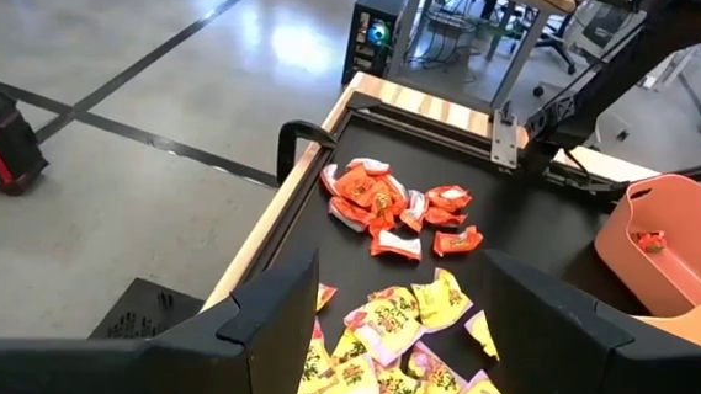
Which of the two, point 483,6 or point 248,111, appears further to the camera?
point 483,6

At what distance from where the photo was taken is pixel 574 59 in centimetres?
327.9

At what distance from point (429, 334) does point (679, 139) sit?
3296 mm

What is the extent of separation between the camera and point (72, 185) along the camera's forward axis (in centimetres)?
159.6

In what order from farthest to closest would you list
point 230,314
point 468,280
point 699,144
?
1. point 699,144
2. point 468,280
3. point 230,314

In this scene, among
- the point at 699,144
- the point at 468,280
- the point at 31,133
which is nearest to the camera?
the point at 468,280

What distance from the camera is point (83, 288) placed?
132.3 cm

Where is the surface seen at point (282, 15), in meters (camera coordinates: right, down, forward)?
(-0.492, -1.327, 2.931)

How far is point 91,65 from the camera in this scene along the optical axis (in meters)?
2.13

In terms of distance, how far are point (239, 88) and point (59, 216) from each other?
1.10 meters

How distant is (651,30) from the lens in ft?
1.54

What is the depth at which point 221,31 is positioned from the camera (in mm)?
2618

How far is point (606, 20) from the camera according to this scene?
2201 millimetres

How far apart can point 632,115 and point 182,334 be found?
3.63 m

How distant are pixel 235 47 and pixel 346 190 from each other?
7.309 ft

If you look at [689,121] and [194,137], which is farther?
[689,121]

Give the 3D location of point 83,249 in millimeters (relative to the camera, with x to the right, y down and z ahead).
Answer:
(-933, 184, 1416)

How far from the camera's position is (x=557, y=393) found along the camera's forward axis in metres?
0.07

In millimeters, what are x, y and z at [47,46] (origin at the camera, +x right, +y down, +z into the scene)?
(-1620, -807, 2179)

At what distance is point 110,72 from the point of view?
83.84 inches

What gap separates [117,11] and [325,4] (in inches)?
58.31

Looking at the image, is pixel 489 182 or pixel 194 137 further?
pixel 194 137

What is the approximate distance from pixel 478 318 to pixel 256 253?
303mm
